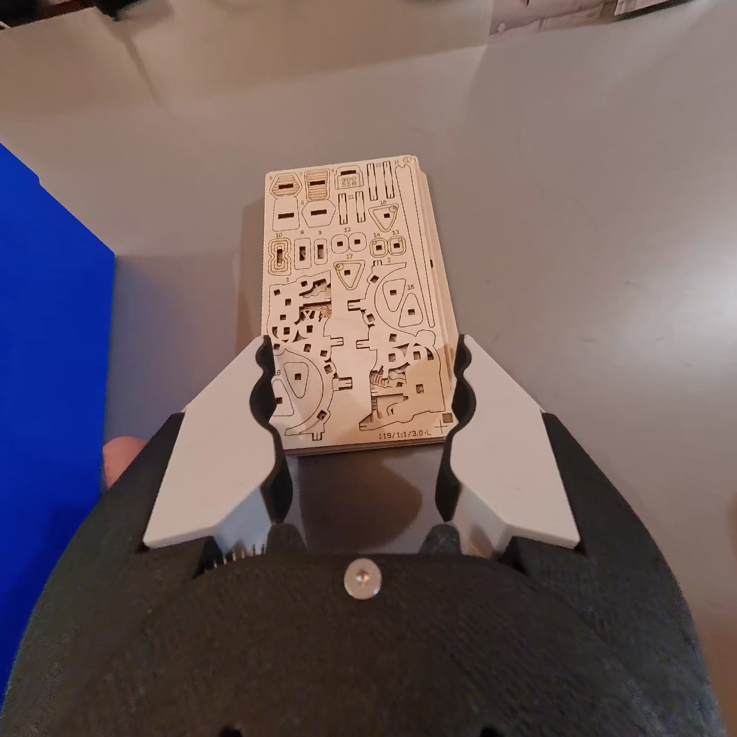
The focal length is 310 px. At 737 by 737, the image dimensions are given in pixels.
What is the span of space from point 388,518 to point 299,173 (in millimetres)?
200

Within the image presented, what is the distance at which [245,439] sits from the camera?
8.1 centimetres

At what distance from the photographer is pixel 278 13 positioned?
261mm

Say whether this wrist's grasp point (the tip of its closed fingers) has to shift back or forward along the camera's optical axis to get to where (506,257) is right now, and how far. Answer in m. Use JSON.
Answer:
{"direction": "forward", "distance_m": 0.024}

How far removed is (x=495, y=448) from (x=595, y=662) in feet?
0.136

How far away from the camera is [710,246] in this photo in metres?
0.168

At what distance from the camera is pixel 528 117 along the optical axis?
20.6 cm

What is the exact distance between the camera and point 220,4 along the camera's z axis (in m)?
0.272

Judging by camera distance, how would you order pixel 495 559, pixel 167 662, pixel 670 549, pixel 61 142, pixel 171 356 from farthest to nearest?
1. pixel 61 142
2. pixel 171 356
3. pixel 670 549
4. pixel 495 559
5. pixel 167 662

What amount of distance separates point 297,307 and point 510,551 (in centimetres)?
13.8

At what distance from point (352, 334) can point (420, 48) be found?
244mm

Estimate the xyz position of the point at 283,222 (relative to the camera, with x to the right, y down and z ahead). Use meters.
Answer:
(-0.049, -0.084, 0.178)

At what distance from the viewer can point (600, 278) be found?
169 millimetres

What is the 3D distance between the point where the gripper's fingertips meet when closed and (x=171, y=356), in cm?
11.4

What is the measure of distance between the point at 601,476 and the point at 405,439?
0.077 meters

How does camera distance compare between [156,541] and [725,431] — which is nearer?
[156,541]

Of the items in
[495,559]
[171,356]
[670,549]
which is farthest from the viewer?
[171,356]

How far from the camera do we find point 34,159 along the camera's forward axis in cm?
23.2

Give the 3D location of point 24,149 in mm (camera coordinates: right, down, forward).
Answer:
(-262, -167, 236)

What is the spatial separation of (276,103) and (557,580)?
0.309 m

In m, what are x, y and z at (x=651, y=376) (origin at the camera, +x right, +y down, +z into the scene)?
(0.138, 0.004, 0.151)

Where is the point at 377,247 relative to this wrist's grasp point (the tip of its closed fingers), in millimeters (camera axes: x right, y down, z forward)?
(5, -52, 17)

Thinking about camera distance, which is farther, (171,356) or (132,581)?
(171,356)

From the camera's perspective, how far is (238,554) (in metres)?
0.065

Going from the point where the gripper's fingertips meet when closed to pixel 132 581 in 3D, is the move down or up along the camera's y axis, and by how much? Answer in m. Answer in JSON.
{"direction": "down", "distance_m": 0.051}

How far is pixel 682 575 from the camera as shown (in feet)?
0.416

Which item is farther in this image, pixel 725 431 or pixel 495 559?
pixel 725 431
